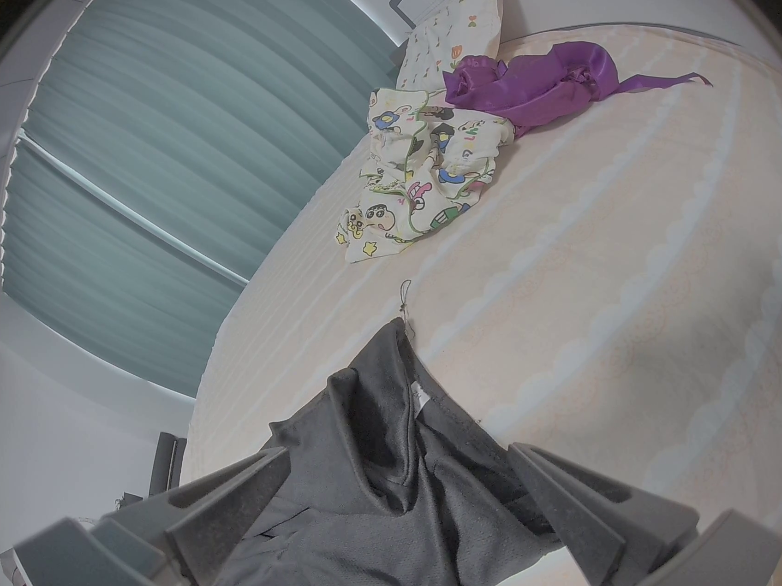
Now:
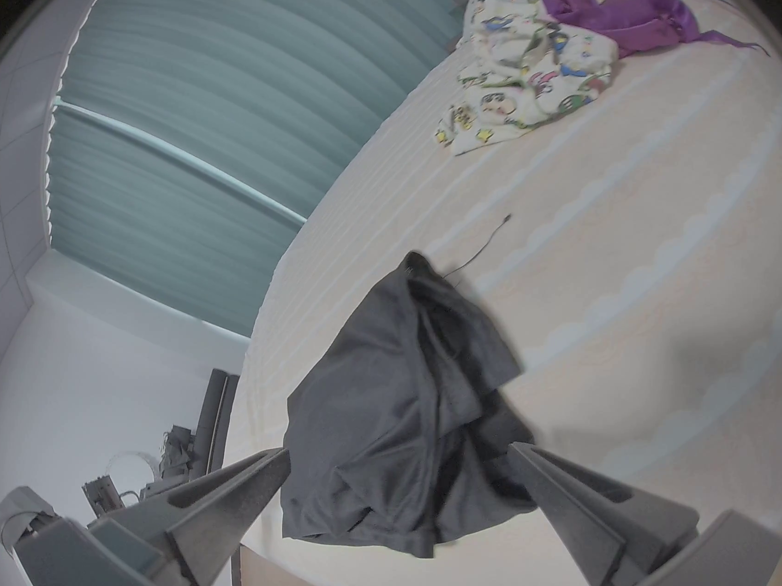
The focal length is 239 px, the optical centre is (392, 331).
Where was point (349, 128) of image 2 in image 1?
[289, 191]
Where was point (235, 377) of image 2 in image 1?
[183, 440]
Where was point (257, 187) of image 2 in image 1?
[200, 249]
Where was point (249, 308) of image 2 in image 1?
[194, 369]
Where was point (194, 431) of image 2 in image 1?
[145, 498]
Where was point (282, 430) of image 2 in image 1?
hidden
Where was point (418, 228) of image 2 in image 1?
[314, 343]
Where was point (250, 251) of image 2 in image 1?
[194, 311]
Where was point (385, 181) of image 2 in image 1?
[302, 270]
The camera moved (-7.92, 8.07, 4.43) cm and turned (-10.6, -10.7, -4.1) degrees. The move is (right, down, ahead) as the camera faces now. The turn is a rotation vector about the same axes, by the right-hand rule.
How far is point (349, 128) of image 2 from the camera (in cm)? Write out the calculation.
Same point in image 1: (289, 191)
Lens distortion: too large to triangulate
Depth ≈ 113.5 cm
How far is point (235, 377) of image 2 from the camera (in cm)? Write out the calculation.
Same point in image 1: (183, 440)
Lens distortion: too large to triangulate
Depth ≈ 210.3 cm
